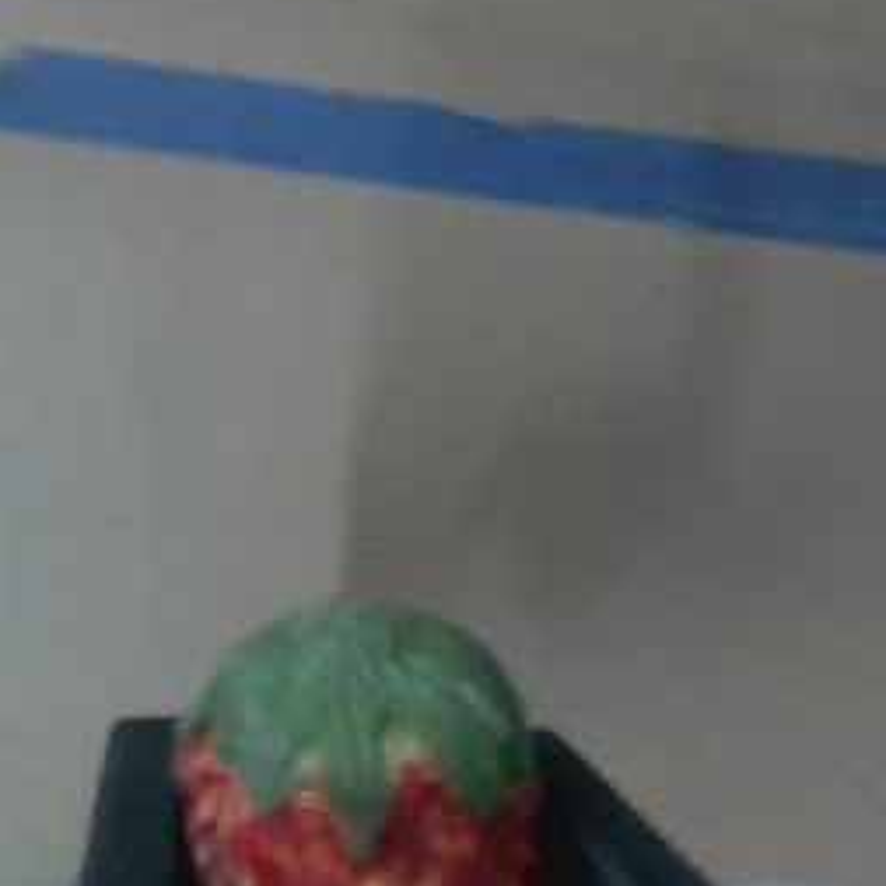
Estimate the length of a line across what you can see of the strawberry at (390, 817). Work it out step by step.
Real size ≈ 2.7 cm
Edge pixels: (183, 817), (534, 817)
Apparent size = 534 - 183 = 351 px
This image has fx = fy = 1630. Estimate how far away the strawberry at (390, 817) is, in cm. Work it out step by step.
Depth = focal length × real size / apparent size = 1630 × 2.7 / 351 = 12.5 cm
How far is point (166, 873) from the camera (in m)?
0.129
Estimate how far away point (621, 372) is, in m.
0.186
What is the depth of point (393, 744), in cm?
12.3
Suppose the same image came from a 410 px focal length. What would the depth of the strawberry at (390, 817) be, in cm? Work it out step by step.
Depth = focal length × real size / apparent size = 410 × 2.7 / 351 = 3.2 cm
